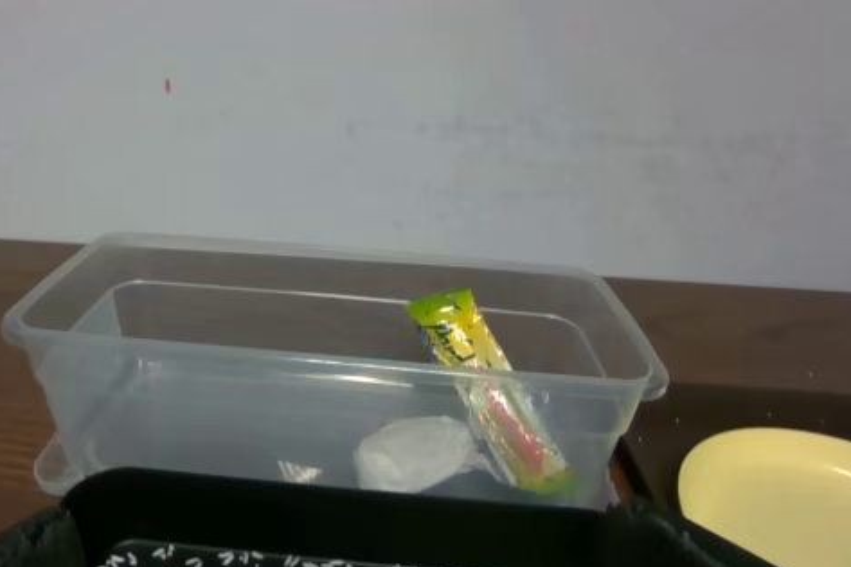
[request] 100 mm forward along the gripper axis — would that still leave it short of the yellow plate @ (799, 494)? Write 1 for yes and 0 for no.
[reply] 1
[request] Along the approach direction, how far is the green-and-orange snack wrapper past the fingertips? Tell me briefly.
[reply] 163 mm forward.
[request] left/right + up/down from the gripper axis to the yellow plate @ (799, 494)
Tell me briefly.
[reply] Shift 267 mm right and 163 mm down.
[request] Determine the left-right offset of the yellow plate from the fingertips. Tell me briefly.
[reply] 267 mm right to line up with the yellow plate.
